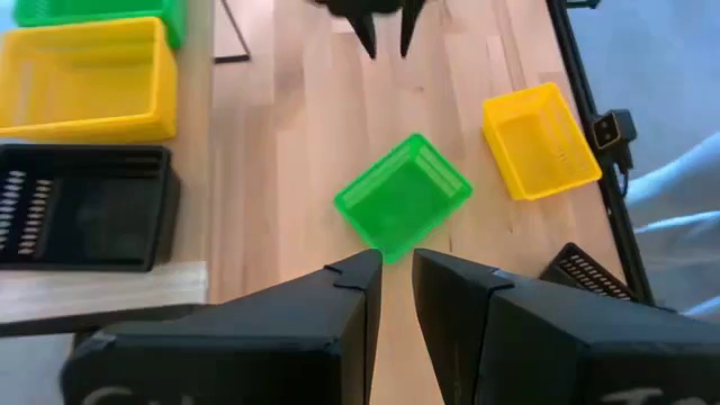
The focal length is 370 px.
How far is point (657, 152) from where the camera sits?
56.68 inches

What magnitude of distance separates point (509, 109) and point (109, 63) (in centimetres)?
52.3

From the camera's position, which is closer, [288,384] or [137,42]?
[288,384]

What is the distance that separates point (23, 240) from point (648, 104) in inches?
77.58

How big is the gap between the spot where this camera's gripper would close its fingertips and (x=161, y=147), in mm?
294

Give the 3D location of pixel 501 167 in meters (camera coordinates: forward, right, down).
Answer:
(0.537, 0.205, -0.056)

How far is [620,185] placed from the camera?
1.782ft

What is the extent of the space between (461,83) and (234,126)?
1.210 ft

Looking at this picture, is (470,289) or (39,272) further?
(39,272)

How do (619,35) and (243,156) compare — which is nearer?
(243,156)

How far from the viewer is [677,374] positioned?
36mm

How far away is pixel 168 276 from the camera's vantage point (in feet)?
1.157

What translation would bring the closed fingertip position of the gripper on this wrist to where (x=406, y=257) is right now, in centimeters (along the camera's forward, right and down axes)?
(40.3, 5.2, 5.4)

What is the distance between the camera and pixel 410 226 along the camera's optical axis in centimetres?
52.2

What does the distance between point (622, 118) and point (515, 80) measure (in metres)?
0.167

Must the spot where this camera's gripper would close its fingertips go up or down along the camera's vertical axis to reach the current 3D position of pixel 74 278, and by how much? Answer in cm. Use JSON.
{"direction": "down", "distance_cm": 5.2}

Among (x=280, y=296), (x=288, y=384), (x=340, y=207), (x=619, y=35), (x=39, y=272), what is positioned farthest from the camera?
(x=619, y=35)

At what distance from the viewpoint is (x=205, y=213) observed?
1.217 feet

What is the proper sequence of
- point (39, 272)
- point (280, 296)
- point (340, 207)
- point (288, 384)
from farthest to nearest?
1. point (340, 207)
2. point (39, 272)
3. point (280, 296)
4. point (288, 384)

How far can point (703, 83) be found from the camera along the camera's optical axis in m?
1.538

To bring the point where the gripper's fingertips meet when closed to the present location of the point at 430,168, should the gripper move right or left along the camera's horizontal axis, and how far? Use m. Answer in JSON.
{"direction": "right", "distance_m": 0.089}

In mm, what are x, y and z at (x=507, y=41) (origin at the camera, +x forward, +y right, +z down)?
(617, 248, -280)

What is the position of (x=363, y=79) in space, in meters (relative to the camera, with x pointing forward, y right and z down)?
(0.588, 0.002, -0.204)

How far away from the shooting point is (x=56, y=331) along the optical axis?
32.5 centimetres

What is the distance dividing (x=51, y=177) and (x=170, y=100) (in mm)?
143

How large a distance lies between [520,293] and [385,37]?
62.4cm

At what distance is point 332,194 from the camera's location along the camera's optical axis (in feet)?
1.752
